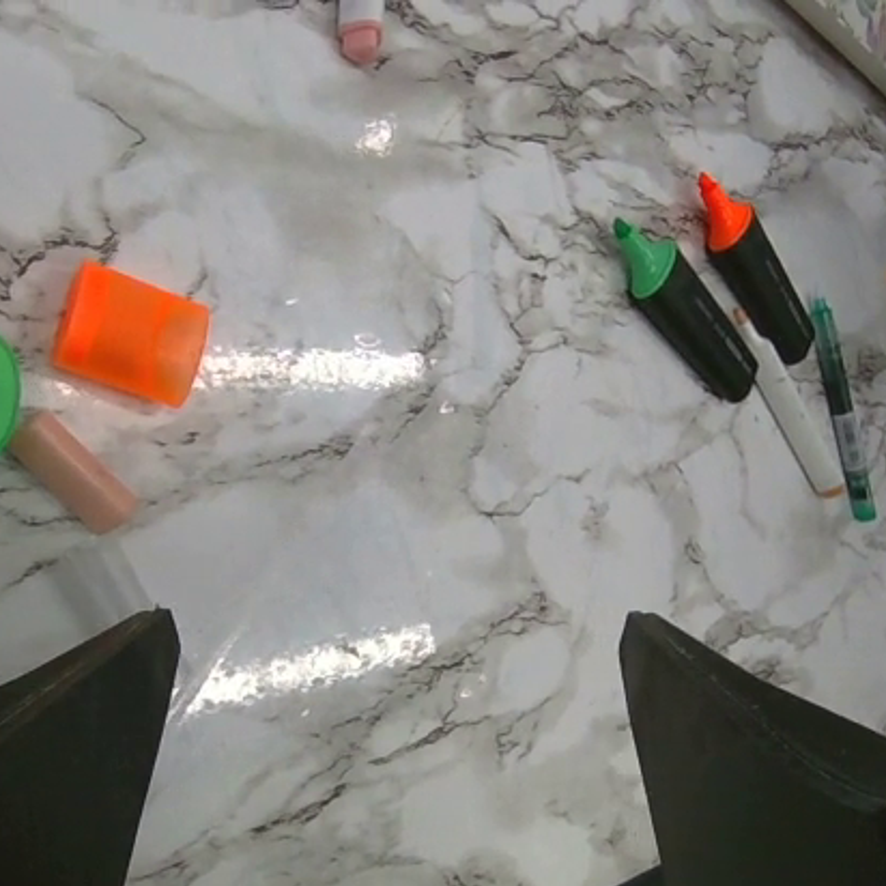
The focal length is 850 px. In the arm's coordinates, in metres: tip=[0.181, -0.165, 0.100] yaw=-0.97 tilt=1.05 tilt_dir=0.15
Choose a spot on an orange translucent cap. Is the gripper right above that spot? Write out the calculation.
Orange translucent cap: pixel (130, 334)
Where the gripper would land: (202, 606)
Offset right in the picture ≈ -0.024 m
Offset up in the picture ≈ 0.065 m
Picture right, in the arm's axes = (cos(yaw), sin(yaw)) = (cos(-0.97), sin(-0.97)) = (0.565, -0.825)
Picture up, in the arm's axes = (-sin(yaw), cos(yaw)) = (0.825, 0.565)
Move = offset right × picture right + offset up × picture up = -0.024 × (0.565, -0.825) + 0.065 × (0.825, 0.565) = (0.040, 0.057) m
New position = tip + move = (0.181, -0.165) + (0.040, 0.057) = (0.221, -0.108) m
Length of the move = √(0.040² + 0.057²) = 0.070 m
Lined up (within 0.02 m)? 0.070 ≥ 0.02, so no
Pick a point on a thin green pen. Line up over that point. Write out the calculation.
Thin green pen: pixel (826, 338)
Where the gripper would land: (202, 606)
Offset right in the picture ≈ 0.307 m
Offset up in the picture ≈ 0.113 m
Picture right, in the arm's axes = (cos(yaw), sin(yaw)) = (cos(-0.97), sin(-0.97)) = (0.565, -0.825)
Picture up, in the arm's axes = (-sin(yaw), cos(yaw)) = (0.825, 0.565)
Move = offset right × picture right + offset up × picture up = 0.307 × (0.565, -0.825) + 0.113 × (0.825, 0.565) = (0.267, -0.189) m
New position = tip + move = (0.181, -0.165) + (0.267, -0.189) = (0.448, -0.354) m
Length of the move = √(0.267² + (-0.189)²) = 0.327 m
Lined up already (within 0.02 m)? 0.327 ≥ 0.02, so no
